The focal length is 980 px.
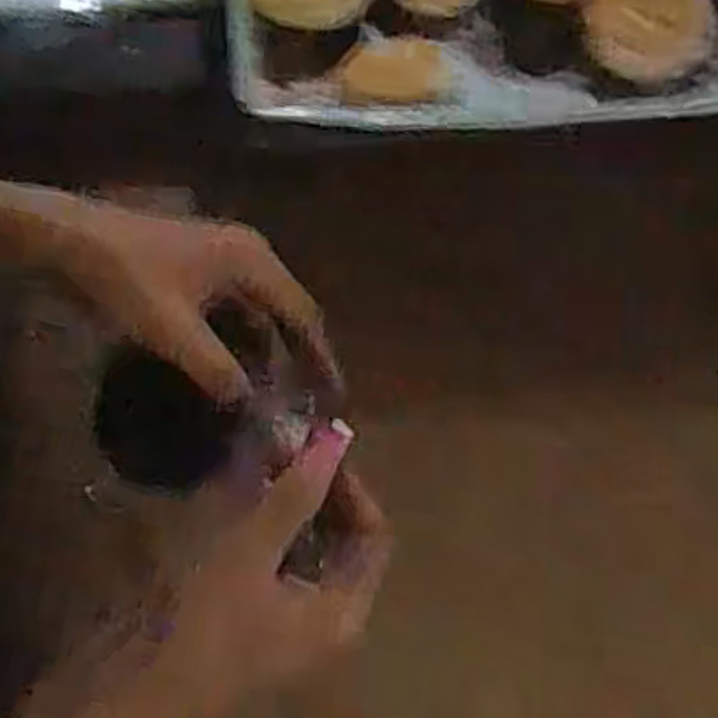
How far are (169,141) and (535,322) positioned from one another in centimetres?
28.4

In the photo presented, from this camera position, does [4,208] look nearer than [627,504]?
Yes

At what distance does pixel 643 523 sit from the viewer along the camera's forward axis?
2.257 feet

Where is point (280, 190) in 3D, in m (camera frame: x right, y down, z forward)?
(-0.054, -0.116, 0.662)

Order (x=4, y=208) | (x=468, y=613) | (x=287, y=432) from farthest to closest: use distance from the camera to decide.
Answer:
(x=468, y=613), (x=287, y=432), (x=4, y=208)

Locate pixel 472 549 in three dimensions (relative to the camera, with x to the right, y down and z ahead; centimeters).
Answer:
(6.9, 11.9, 65.8)

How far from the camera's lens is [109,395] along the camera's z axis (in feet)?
1.554

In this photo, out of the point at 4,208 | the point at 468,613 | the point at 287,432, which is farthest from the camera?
the point at 468,613

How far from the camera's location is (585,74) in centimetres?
67.1

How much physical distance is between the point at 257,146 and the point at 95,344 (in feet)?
0.832

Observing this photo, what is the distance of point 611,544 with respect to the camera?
67.9 centimetres

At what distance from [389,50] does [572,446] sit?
293 millimetres

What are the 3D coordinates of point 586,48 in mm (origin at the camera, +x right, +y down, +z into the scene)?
(154, -213, 671)

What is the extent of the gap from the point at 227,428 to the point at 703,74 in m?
0.425

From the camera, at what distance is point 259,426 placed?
482 millimetres

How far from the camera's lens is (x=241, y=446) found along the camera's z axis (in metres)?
0.481

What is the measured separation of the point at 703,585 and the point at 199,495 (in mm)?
366

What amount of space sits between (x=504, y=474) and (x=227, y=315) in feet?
0.877

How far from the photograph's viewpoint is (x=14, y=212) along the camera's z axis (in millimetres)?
433

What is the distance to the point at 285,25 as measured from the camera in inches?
26.08

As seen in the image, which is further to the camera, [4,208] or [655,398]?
[655,398]

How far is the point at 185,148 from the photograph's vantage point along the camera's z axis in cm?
66.6

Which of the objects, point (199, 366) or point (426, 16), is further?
point (426, 16)
